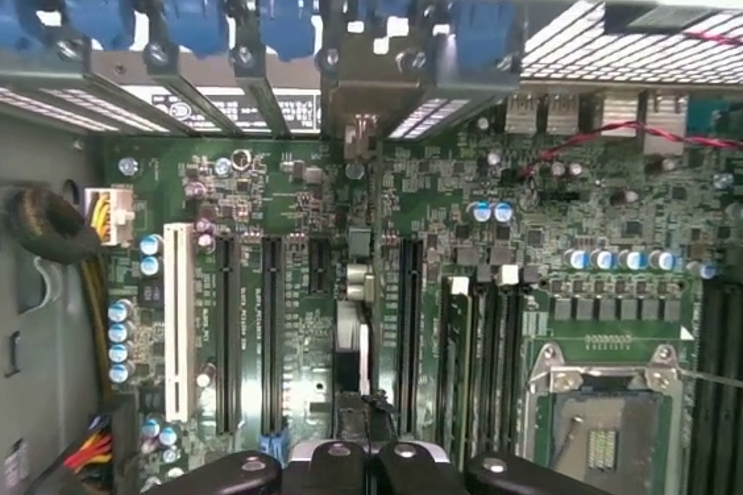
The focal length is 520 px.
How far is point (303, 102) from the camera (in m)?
0.15
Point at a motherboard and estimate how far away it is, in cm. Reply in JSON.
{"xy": [502, 285], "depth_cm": 22.3}
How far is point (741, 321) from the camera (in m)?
0.24
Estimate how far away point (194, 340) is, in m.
0.23
